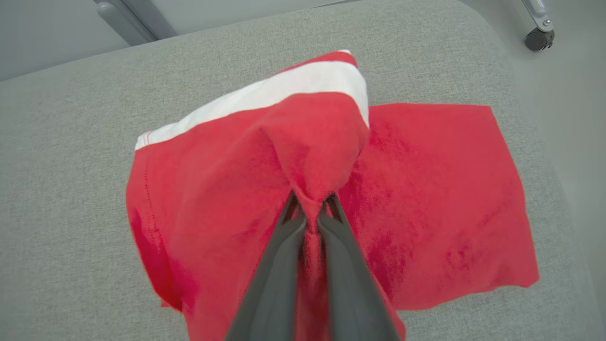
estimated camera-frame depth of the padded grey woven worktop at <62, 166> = 18.3 centimeters.
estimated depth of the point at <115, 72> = 19.9 centimeters.
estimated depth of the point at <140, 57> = 20.2 centimeters.
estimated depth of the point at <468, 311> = 16.5 centimeters.
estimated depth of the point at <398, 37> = 20.0 centimeters.
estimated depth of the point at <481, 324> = 16.3 centimeters.
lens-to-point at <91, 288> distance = 16.7 centimeters.
